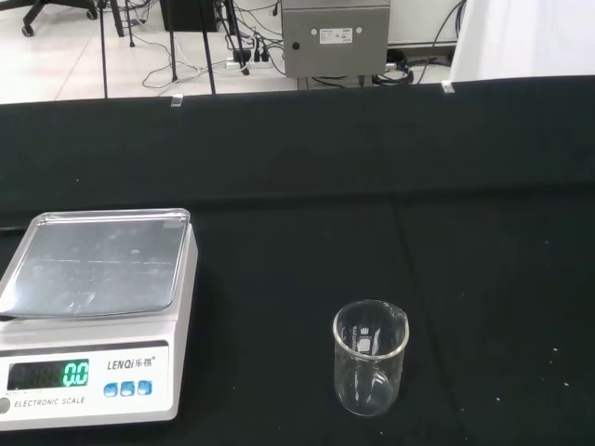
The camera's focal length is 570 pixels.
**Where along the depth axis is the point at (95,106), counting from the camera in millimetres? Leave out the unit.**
995

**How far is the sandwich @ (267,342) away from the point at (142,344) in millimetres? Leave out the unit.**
not in this picture

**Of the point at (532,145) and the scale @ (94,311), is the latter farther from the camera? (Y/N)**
N

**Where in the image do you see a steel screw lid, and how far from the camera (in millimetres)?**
no steel screw lid in view

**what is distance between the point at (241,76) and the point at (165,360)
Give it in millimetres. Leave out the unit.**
1918

